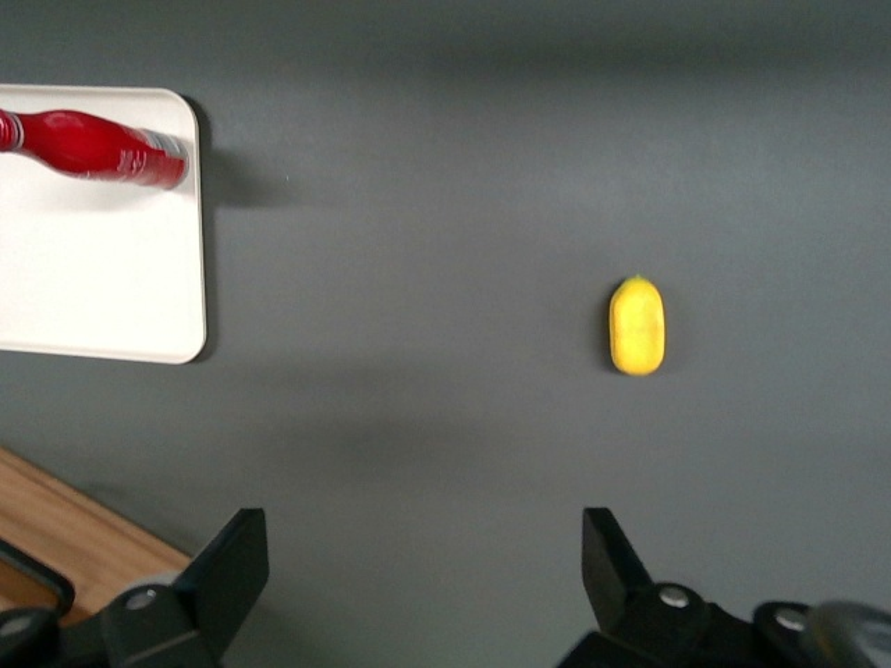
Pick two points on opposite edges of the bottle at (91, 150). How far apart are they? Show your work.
True span ≈ 4.9 cm
Opposite edges: (85, 178), (100, 118)
Apparent span = √((100 − 85)² + (178 − 118)²) = 62 px
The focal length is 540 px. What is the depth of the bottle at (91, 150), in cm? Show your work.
Depth = focal length × true span ÷ apparent span = 540 × 4.9 ÷ 62 = 42.7 cm
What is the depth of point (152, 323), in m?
0.551
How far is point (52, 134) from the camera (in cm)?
38.4
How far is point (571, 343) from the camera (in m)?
0.511
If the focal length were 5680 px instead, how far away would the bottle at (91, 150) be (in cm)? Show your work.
Depth = focal length × true span ÷ apparent span = 5680 × 4.9 ÷ 62 = 448.9 cm
